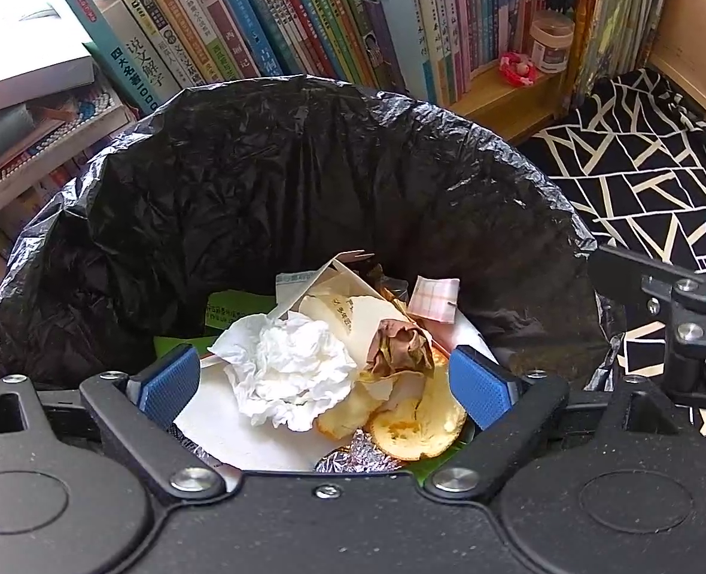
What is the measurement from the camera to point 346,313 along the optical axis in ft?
0.92

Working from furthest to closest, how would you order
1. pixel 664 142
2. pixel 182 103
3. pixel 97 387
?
pixel 664 142 → pixel 182 103 → pixel 97 387

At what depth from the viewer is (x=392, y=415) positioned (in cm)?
28.0

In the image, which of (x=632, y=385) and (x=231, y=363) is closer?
(x=632, y=385)

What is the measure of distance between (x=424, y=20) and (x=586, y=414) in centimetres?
37.9

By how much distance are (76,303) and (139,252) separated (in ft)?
0.18

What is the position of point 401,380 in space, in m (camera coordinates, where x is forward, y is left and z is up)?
(0.284, -0.031, -0.059)

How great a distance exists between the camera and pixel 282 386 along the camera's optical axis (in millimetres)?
260

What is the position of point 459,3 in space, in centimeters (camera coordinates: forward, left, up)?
(36.8, -10.9, 26.7)

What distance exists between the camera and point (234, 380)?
0.843 feet

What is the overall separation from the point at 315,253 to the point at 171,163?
124 mm

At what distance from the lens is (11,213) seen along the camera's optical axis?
0.26 m

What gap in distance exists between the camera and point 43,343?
0.18m

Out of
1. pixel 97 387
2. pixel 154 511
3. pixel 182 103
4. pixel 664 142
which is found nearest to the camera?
pixel 154 511

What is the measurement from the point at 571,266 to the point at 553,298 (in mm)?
22

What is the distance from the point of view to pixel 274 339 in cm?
27.0

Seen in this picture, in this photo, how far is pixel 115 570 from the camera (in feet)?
0.13

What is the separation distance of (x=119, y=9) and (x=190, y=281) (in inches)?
7.90

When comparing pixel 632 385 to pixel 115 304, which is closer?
pixel 632 385

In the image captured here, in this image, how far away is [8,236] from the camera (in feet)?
0.89

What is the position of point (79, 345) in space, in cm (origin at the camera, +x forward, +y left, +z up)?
(20.5, 14.0, -3.4)

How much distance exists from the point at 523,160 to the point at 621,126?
19.14 inches

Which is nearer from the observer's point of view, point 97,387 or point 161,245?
point 97,387
